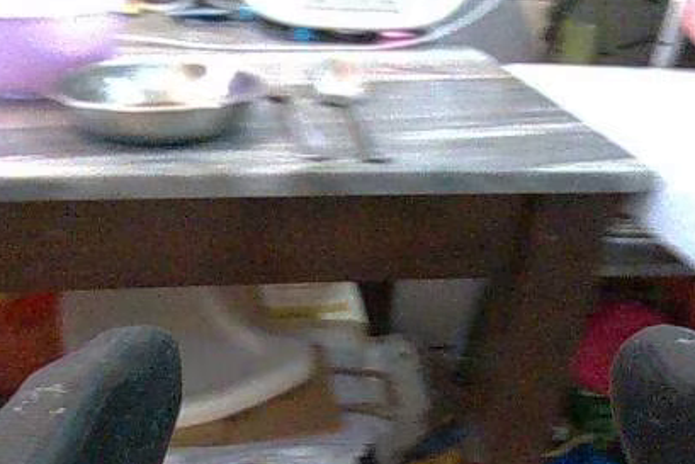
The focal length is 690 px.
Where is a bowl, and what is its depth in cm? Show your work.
Position in the image: (113, 113)
Endpoints: (60, 101), (250, 101)
Apparent size = 250 - 60 = 190 px
Actual size ≈ 11.7 cm
Distance = focal length · actual size / apparent size = 690 · 11.7 / 190 = 42.5 cm
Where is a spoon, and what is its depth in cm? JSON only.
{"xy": [339, 84], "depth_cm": 55.6}
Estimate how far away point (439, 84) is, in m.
0.610
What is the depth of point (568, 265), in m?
0.497
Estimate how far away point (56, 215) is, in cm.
41.6
